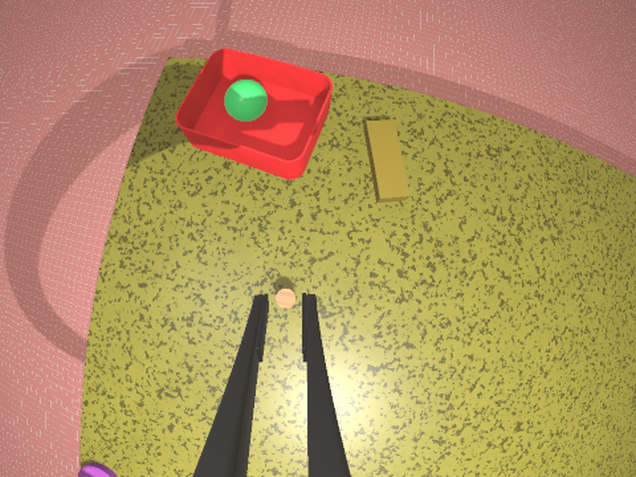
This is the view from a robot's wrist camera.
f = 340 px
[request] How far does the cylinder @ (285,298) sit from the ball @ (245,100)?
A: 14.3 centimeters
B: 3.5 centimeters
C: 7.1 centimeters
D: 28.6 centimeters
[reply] D: 28.6 centimeters
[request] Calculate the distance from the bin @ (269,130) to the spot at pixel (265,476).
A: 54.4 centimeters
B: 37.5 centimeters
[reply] A: 54.4 centimeters
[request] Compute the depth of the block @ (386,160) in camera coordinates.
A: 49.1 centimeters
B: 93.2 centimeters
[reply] A: 49.1 centimeters
